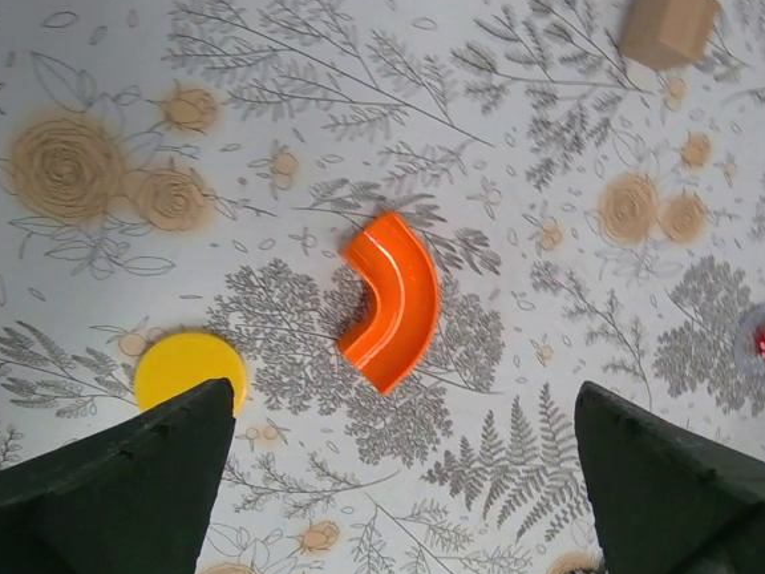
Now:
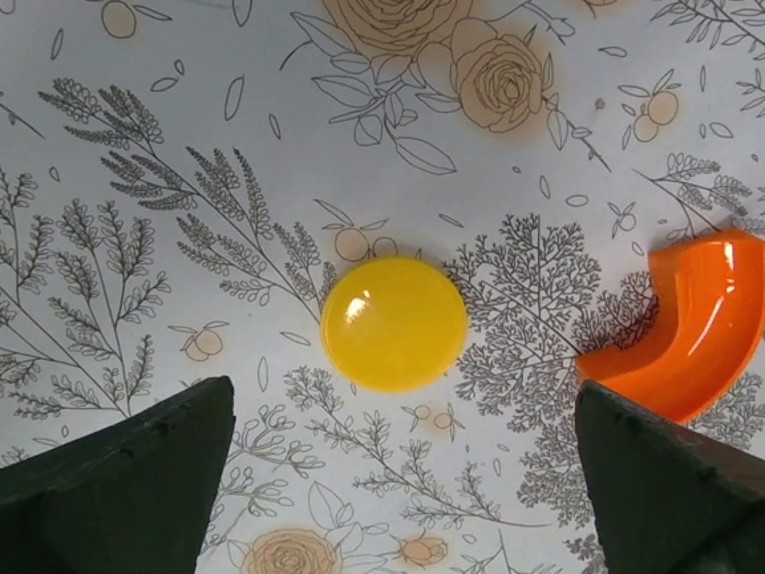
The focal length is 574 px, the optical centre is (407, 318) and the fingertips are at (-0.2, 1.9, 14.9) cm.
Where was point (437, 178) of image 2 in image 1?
[165, 275]
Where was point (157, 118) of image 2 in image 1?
out of view
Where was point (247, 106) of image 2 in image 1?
[11, 291]
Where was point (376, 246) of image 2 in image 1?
[150, 337]
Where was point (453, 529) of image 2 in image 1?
[331, 509]
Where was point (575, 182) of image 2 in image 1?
[258, 234]
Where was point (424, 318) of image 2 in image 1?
[210, 368]
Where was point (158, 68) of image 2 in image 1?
out of view
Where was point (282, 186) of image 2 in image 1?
[63, 329]
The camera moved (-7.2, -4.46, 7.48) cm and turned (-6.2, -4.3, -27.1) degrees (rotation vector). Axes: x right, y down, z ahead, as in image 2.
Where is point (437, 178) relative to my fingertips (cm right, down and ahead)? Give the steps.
In image 1: (165, 275)
Lens distortion: small
Without the rotation = (165, 275) rotated by (6.2, 4.3, 27.1) degrees = (268, 120)
Disparity in x = 268 − 437 = -169 px
Pixels from centre = 268 − 407 = -139 px
Depth = (focal length × move right − pixels from centre × move ahead) ÷ disparity = (574 × (-7.2) − (-139) × 7.48) ÷ (-169) = (-4132.8 − (-1039.72)) ÷ (-169) = -3093.08 ÷ (-169) = 18.3 cm
Right of the camera = (x − centre x) × depth ÷ focal length = (437 − 407) × 18.3 ÷ 574 = 1.0 cm
Down from the camera = (y − centre y) × depth ÷ focal length = (178 − 318) × 18.3 ÷ 574 = -4.5 cm
Offset = (right, down, depth) − fingertips = (1.0, -4.5, 18.3) − (-0.2, 1.9, 14.9) = (1.2, -6.4, 3.4) cm
Would the fingertips close on that exact spot? no
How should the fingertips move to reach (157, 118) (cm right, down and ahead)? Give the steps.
In image 1: out of view, so can't triangulate
Depth by eye ≈ 16.5 cm
Right of the camera = (x − centre x) × depth ÷ focal length = (157 − 407) × 16.5 ÷ 574 = -7.2 cm
Down from the camera = (y − centre y) × depth ÷ focal length = (118 − 318) × 16.5 ÷ 574 = -5.7 cm
Offset = (right, down, depth) − fingertips = (-7.2, -5.7, 16.5) − (-0.2, 1.9, 14.9) = (-7.0, -7.6, 1.6) cm
Would the fingertips close on that exact spot? no
